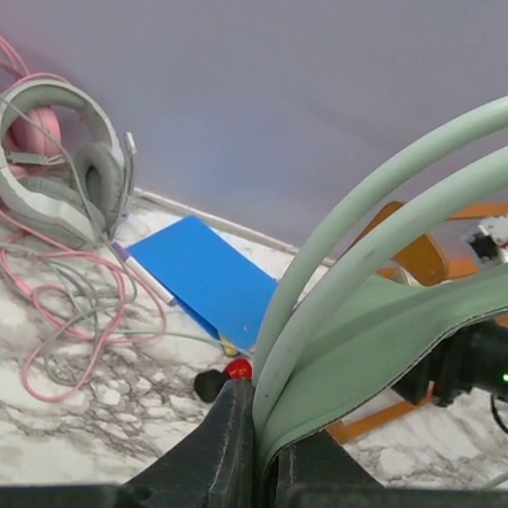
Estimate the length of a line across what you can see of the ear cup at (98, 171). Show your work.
Actual size ≈ 9.8 cm
Endpoints: (83, 146), (119, 206)
Apparent size = √((119 - 83)² + (206 - 146)²) = 70 px
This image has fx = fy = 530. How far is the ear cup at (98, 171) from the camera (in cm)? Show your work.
Distance = focal length × actual size / apparent size = 530 × 9.8 / 70 = 74.2 cm
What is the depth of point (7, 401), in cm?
55.8
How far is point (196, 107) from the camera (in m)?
0.734
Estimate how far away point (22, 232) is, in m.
0.682
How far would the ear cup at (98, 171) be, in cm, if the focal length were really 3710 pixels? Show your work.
Distance = focal length × actual size / apparent size = 3710 × 9.8 / 70 = 519.4 cm
